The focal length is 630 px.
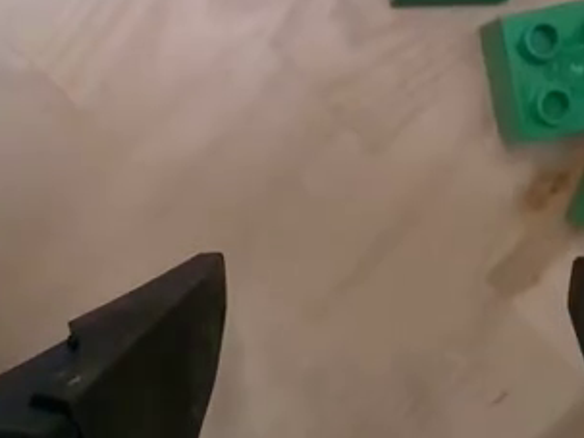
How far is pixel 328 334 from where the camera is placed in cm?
18.0

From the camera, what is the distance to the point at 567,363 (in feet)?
0.591

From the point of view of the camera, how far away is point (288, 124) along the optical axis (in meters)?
0.170

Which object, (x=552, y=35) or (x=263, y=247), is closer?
(x=552, y=35)

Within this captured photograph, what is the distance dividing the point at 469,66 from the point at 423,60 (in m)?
0.013

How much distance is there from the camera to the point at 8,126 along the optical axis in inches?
6.73

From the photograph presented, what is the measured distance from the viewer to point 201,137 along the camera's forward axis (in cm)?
17.1

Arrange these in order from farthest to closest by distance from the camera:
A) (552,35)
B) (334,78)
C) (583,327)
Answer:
(334,78) → (552,35) → (583,327)

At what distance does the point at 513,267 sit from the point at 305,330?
2.44 inches

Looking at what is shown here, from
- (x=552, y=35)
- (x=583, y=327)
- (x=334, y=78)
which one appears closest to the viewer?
(x=583, y=327)

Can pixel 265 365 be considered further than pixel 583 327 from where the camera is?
Yes

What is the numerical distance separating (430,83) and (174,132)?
7.1 centimetres

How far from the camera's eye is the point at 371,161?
171mm

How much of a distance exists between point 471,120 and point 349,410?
90 millimetres

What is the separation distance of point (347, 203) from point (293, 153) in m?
0.020

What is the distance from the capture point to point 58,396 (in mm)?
64

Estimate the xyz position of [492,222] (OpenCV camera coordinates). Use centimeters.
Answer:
(5.7, 0.1, 17.3)

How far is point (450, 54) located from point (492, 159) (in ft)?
0.102

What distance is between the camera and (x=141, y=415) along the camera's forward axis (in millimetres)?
82

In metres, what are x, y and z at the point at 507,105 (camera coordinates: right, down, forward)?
(0.056, -0.029, 0.157)

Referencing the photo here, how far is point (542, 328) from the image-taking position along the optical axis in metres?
0.178

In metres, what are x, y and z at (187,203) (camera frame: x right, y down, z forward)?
(-0.028, -0.004, 0.174)
